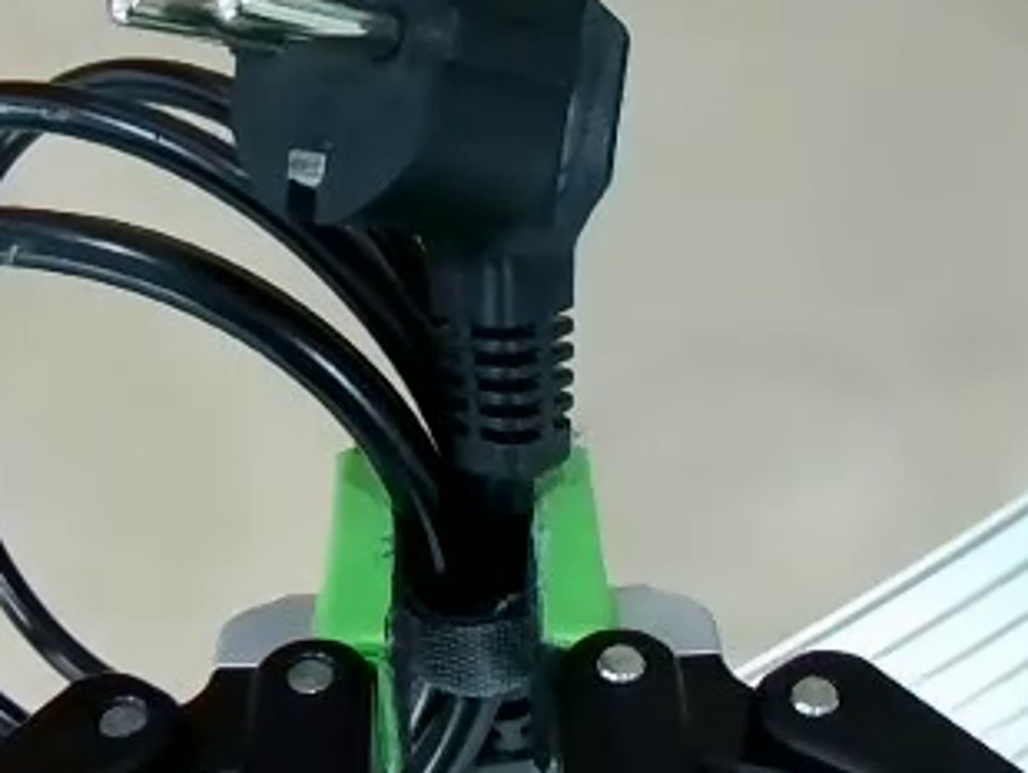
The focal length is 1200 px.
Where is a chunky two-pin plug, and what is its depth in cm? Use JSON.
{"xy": [432, 61], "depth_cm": 10.6}
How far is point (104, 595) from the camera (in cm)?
43.5
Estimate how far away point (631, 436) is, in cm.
40.2
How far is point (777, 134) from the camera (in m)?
0.374
